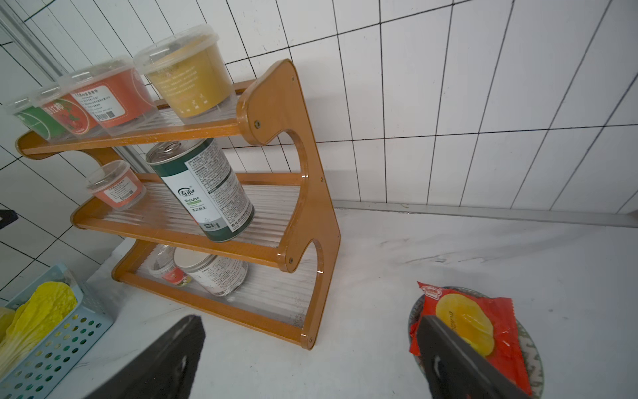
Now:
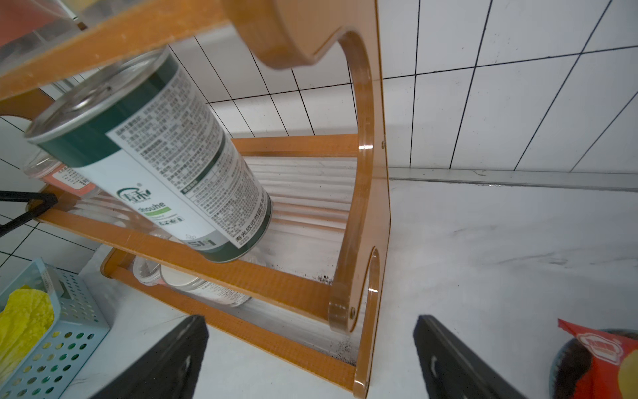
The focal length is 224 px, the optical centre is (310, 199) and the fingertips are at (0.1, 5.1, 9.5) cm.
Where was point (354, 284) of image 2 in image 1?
[291, 245]
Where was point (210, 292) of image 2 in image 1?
[207, 276]
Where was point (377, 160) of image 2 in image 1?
[312, 186]
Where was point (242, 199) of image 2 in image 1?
[237, 202]
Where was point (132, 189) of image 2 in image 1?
[186, 188]
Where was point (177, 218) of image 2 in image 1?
[203, 207]
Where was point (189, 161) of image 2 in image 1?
[214, 178]
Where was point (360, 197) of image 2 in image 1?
[300, 201]
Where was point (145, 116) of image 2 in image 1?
[200, 156]
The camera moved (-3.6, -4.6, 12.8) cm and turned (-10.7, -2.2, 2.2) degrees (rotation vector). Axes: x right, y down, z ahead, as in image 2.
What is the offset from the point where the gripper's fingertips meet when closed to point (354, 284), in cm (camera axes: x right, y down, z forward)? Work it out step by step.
In image 1: (291, 245)
Lens distortion: small
Without the rotation = (291, 245) rotated by (10.7, 2.2, -2.2) degrees = (301, 203)
Shift in y = 203 - 284 = -81 px
Pixels from centre = 203 - 199 = 4 px
Depth = (focal length * move down - pixels from centre * move ahead) / shift = (224 * (-4.6) - 4 * 12.8) / (-81) = (-1030.4 - 51.2) / (-81) = -1081.6 / (-81) = 13.4 cm
Right of the camera ~ 2.6 cm
Down from the camera ~ 4.7 cm
From the fingertips = (right, down, depth) - fingertips = (2.6, 4.7, 13.4) - (0.1, 5.1, 9.5) = (2.5, -0.4, 3.9) cm
Between the fingers? no
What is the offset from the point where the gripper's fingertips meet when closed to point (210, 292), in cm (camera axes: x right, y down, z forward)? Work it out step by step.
In image 1: (207, 276)
Lens distortion: small
Without the rotation = (207, 276) rotated by (10.7, 2.2, -2.2) degrees = (224, 234)
Shift in y = 234 - 292 = -58 px
Pixels from centre = 234 - 199 = 35 px
Depth = (focal length * move down - pixels from centre * move ahead) / shift = (224 * (-4.6) - 35 * 12.8) / (-58) = (-1030.4 - 448) / (-58) = -1478.4 / (-58) = 25.5 cm
Right of the camera ~ -11.4 cm
Down from the camera ~ 9.8 cm
From the fingertips = (right, down, depth) - fingertips = (-11.4, 9.8, 25.5) - (0.1, 5.1, 9.5) = (-11.5, 4.7, 16.0) cm
Between the fingers? no
